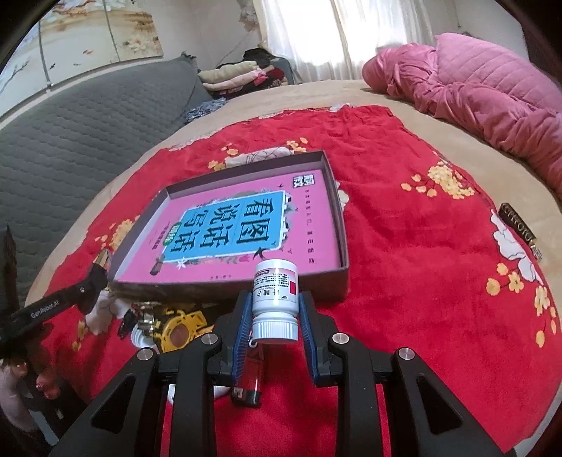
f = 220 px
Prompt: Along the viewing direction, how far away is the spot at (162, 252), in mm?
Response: approximately 273 millimeters

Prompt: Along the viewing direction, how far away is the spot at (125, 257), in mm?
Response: approximately 272 millimeters

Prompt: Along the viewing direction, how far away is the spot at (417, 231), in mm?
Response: approximately 202 millimeters

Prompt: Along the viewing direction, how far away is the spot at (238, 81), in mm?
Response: approximately 1468 millimeters

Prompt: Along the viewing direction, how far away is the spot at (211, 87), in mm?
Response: approximately 1489 millimeters

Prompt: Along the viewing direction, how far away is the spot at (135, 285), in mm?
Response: approximately 200 millimeters

